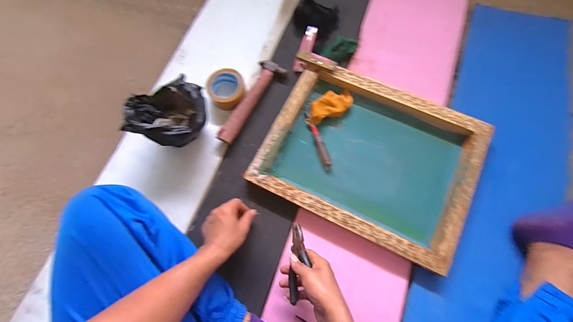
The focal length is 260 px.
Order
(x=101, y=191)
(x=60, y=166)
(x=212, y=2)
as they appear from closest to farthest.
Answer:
(x=101, y=191) < (x=60, y=166) < (x=212, y=2)

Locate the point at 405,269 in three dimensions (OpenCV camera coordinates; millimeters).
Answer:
(255, 232, 558)

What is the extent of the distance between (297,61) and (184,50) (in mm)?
326

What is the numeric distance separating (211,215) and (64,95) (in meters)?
0.619

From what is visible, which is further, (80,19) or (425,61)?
(80,19)

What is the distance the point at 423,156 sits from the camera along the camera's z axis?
586 millimetres

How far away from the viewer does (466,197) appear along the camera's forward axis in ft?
1.828

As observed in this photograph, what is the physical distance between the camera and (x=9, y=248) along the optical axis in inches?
24.09

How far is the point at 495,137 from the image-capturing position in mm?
707

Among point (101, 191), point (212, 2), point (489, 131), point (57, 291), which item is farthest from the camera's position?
point (212, 2)

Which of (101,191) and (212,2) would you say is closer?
(101,191)

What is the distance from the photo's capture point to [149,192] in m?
0.625

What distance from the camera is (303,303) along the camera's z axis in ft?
1.799

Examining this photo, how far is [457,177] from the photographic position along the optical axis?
588 mm

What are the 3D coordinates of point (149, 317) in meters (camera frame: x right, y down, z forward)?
(-0.193, 0.221, 0.368)

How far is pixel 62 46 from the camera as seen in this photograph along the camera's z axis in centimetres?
80.3

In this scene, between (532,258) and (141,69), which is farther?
(141,69)

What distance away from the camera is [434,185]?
23.13 inches

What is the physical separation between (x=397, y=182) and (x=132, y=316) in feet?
1.805

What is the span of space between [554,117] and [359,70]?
495mm

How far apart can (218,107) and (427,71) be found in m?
0.548

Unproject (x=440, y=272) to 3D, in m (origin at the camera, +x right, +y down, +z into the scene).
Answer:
(0.309, 0.225, 0.523)

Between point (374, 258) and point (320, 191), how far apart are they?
19.3cm
